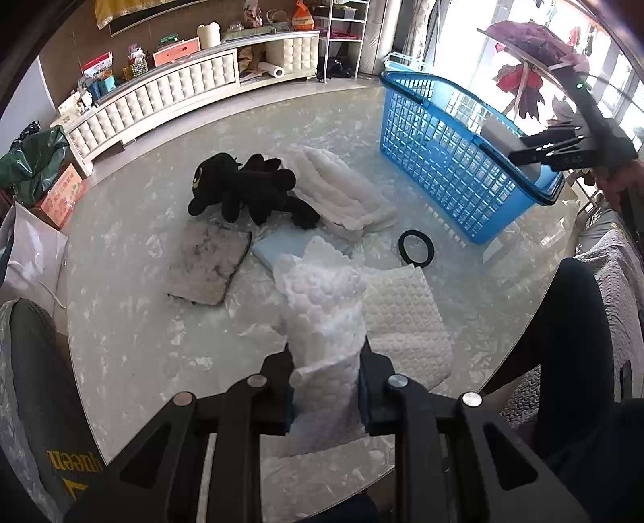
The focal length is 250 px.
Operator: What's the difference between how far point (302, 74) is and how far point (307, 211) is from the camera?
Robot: 106.0 cm
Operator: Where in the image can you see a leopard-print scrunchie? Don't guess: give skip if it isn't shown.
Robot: skip
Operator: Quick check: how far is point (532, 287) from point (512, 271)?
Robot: 4.6 cm
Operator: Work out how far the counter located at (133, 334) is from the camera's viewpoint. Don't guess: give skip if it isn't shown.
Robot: 19.6 cm
